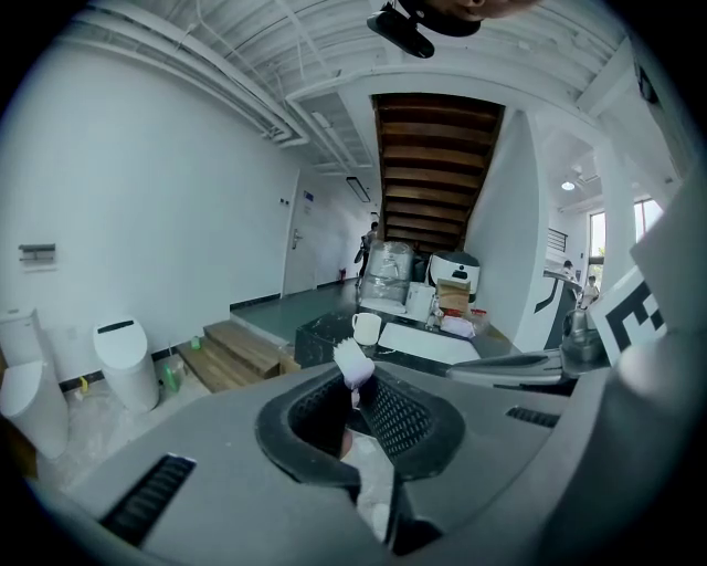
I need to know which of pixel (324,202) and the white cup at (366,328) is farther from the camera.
Pixel (324,202).
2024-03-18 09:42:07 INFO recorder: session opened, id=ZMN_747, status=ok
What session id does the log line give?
The session id is ZMN_747.
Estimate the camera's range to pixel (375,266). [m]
2.07 metres.
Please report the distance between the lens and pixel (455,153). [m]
1.52 metres.
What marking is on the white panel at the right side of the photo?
A blocky black pattern
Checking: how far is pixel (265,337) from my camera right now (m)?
1.63 metres.
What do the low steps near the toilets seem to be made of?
They seem to be made of wood.
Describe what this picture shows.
A fisheye view over a gripper holding a brush shows a white-walled room with two toilets on the left, a cluttered dark counter in the middle and a staircase seen from below.
